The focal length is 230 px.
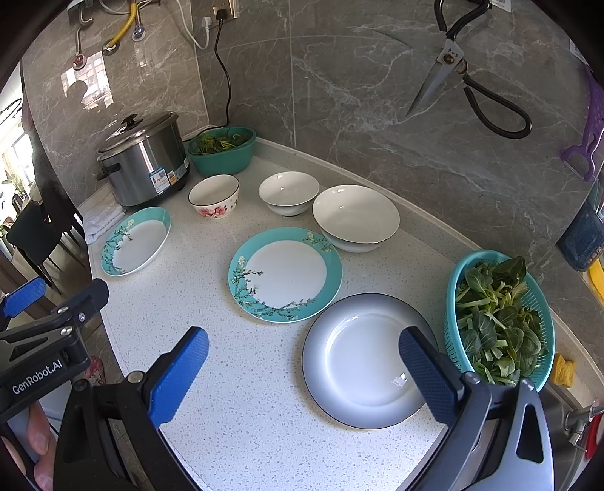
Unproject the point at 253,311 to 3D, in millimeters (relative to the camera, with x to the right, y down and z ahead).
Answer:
(-68, 68, 311)

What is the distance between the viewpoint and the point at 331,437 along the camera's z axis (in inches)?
8.60

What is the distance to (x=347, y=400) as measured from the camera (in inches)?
9.73

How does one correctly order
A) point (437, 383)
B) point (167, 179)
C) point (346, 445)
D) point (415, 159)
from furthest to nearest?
point (167, 179) > point (415, 159) > point (346, 445) > point (437, 383)

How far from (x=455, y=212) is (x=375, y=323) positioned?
8.97 inches

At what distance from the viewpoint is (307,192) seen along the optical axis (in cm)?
42.9

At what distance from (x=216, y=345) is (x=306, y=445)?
17.9 centimetres

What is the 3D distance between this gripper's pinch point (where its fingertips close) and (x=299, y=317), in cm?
18.3

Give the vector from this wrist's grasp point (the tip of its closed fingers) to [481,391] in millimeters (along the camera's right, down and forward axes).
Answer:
(60, 8, -77)

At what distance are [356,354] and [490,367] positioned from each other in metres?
0.192

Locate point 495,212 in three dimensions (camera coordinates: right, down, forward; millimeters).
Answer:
(297, -76, 261)

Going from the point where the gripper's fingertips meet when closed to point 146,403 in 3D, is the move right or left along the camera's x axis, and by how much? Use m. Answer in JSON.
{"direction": "left", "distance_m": 0.054}

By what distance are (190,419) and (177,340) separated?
4.66 inches

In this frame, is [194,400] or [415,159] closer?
[194,400]

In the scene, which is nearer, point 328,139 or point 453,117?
point 453,117

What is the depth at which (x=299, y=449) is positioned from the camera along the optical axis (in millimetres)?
210

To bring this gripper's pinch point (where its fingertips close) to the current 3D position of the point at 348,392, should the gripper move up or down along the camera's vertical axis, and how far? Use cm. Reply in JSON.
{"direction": "down", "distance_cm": 12.7}

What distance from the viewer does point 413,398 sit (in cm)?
23.9

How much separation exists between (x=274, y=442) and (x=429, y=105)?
0.490 metres

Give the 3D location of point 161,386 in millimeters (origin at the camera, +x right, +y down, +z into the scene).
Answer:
(-50, 44, 62)

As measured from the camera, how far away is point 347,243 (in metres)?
0.339

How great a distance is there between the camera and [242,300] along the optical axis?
32.0 centimetres

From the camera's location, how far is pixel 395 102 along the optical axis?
272 mm

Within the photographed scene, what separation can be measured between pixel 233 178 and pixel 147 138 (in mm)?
218

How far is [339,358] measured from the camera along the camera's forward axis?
28.1cm

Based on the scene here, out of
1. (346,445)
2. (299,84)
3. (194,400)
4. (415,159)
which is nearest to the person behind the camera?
(346,445)

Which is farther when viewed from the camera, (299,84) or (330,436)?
(299,84)
